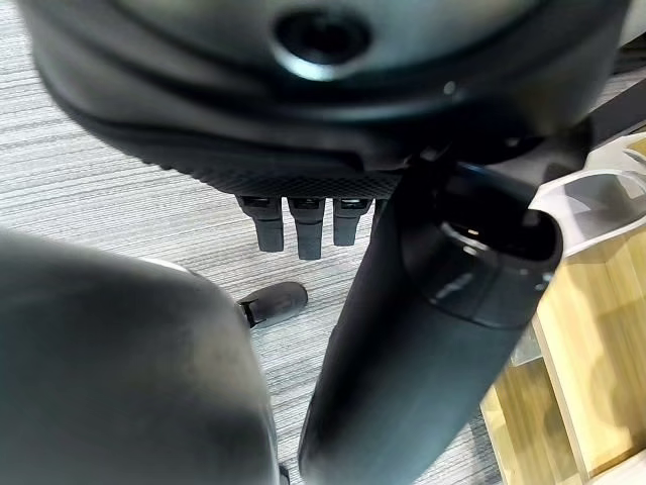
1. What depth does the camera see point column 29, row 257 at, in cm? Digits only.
8.2
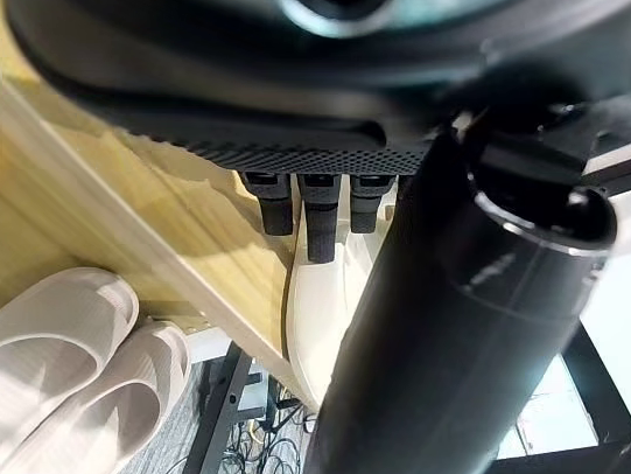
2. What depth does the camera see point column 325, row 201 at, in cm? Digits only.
14.2
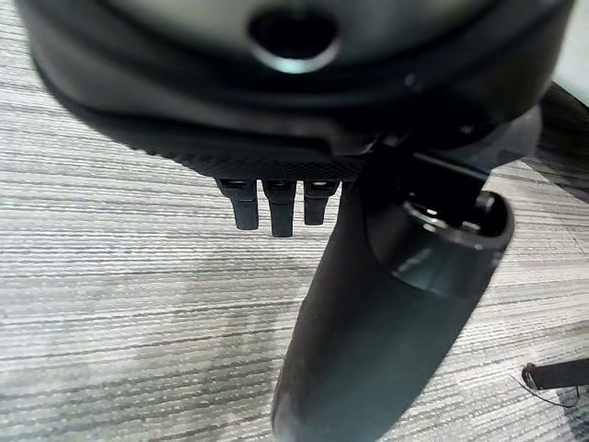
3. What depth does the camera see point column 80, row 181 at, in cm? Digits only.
24.6
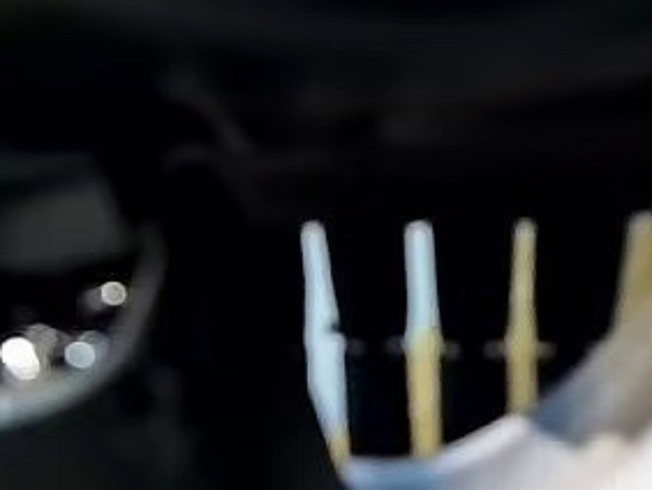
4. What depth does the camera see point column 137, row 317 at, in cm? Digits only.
6.0
